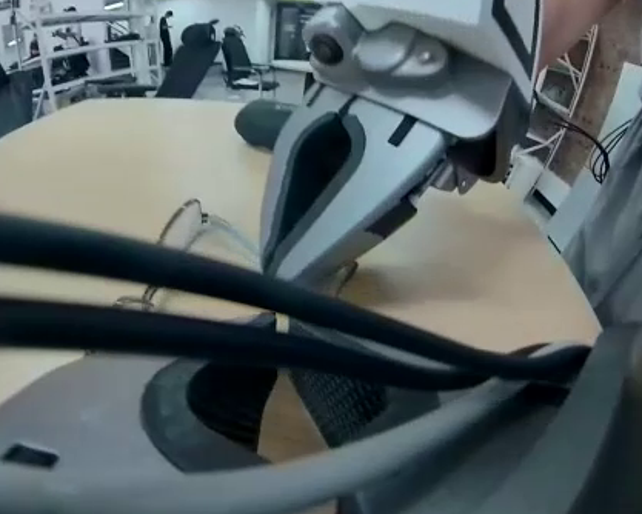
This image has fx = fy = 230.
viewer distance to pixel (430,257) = 193 millimetres
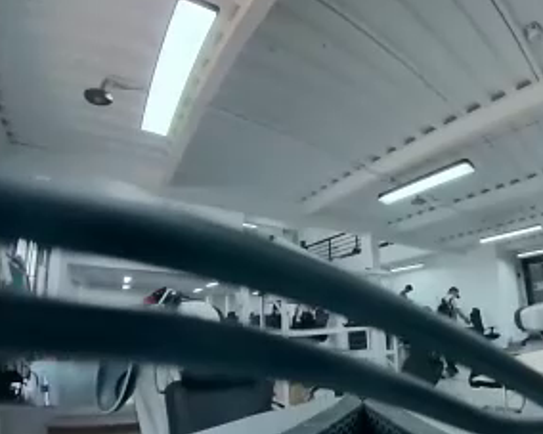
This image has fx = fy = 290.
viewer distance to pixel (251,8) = 1392 millimetres
